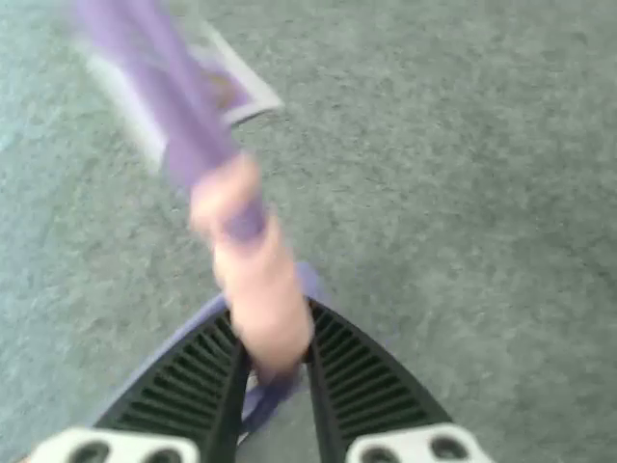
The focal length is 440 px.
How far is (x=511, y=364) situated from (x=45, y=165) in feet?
1.236

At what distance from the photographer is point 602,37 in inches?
12.12

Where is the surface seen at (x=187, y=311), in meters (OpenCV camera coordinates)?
(-0.086, 0.061, 0.324)

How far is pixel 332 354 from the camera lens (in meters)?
0.103

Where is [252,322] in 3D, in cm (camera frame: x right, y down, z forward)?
(-1.3, 2.3, 10.6)

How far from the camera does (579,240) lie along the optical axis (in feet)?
0.960

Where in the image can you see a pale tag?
[228,89]

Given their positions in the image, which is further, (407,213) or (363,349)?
(407,213)

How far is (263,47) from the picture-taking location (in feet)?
1.127

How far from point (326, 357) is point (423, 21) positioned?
0.301 meters

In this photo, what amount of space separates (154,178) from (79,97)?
3.92 inches

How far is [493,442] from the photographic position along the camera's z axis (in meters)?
0.283

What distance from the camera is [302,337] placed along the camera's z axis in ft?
0.366

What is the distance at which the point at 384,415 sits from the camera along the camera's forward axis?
86mm

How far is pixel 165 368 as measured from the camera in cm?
9.5

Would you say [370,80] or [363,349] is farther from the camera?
[370,80]

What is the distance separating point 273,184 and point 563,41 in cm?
23.0
